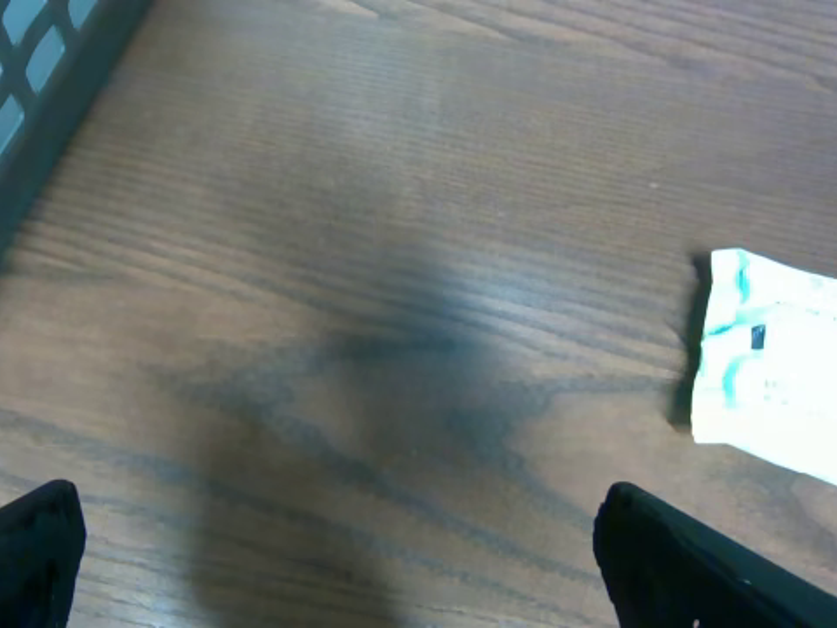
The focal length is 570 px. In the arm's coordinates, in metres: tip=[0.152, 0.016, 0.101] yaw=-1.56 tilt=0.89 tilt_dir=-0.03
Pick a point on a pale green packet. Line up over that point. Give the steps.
Pale green packet: pixel (790, 391)
Where the gripper would land: (315, 548)
Error right in the picture: about 0.176 m
Error up in the picture: about 0.054 m
Picture right, in the arm's axes = (cos(yaw), sin(yaw)) = (cos(-1.56), sin(-1.56)) = (0.011, -1.000)
Picture up, in the arm's axes = (-sin(yaw), cos(yaw)) = (1.000, 0.011)
Move = error right * picture right + error up * picture up = 0.176 * (0.011, -1.000) + 0.054 * (1.000, 0.011) = (0.056, -0.175) m
New position = tip + move = (0.152, 0.016) + (0.056, -0.175) = (0.208, -0.159) m
Distance to move = sqrt(0.056^2 + (-0.175)^2) = 0.184 m
Already lined up (within 0.02 m)? 0.184 >= 0.02, so no
